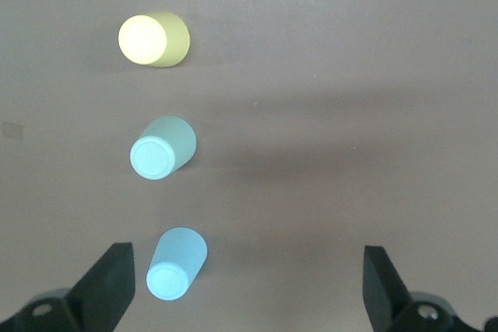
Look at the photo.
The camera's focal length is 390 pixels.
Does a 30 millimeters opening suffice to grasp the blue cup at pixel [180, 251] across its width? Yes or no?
No
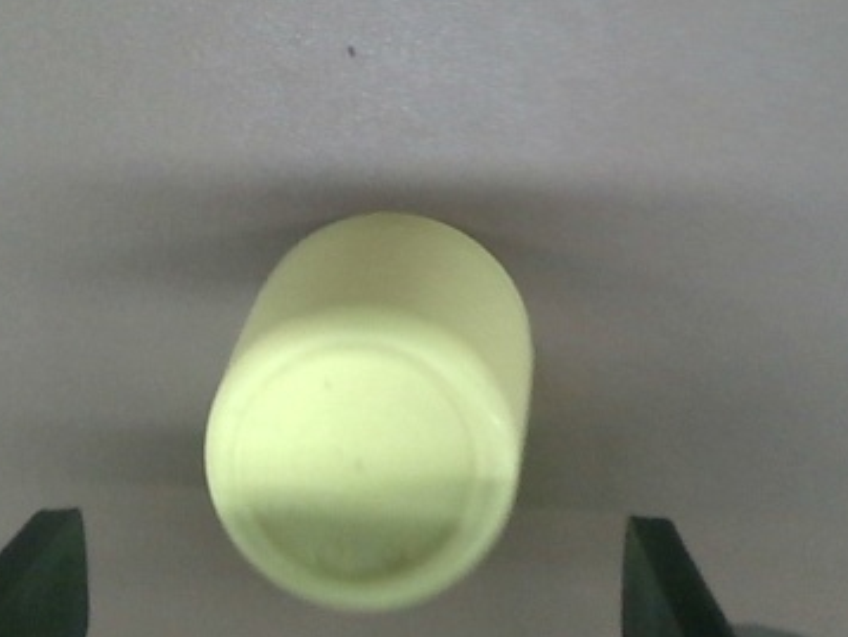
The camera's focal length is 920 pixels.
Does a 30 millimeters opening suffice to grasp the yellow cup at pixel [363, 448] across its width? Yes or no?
No
